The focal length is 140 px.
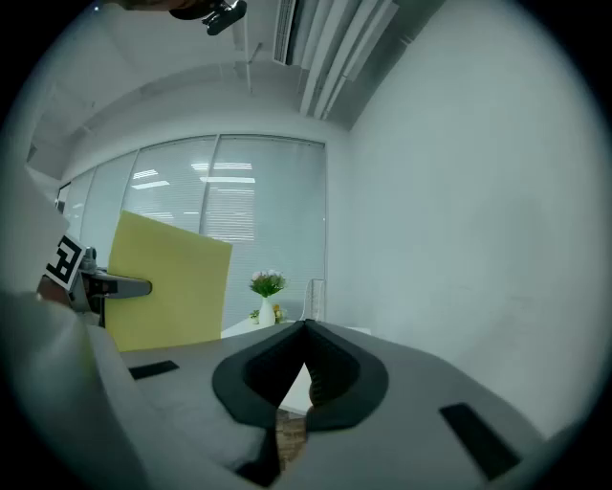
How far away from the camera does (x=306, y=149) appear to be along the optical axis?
4.592ft

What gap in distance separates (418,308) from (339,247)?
0.802 metres

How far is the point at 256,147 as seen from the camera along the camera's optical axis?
1.288 metres

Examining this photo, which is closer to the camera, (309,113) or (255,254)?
(255,254)

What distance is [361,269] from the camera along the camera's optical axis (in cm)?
120.7

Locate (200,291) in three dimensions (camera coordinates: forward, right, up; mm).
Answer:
(252, -220, -98)

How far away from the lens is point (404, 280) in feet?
2.449

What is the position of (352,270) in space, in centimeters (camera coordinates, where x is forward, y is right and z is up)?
(129.4, 42.6, -24.5)

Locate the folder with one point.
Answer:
(168, 282)

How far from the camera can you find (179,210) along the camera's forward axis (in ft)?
3.434

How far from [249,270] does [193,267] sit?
37.66 inches

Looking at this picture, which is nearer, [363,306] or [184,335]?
[184,335]

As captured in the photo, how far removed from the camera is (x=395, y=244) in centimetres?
84.3

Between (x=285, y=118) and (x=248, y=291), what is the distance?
190.8cm

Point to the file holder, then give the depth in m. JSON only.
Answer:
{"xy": [314, 297], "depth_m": 0.780}

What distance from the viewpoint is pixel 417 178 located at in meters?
0.657

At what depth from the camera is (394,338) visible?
2.406ft

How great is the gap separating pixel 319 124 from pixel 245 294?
201.2 cm

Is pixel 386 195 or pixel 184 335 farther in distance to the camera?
pixel 386 195
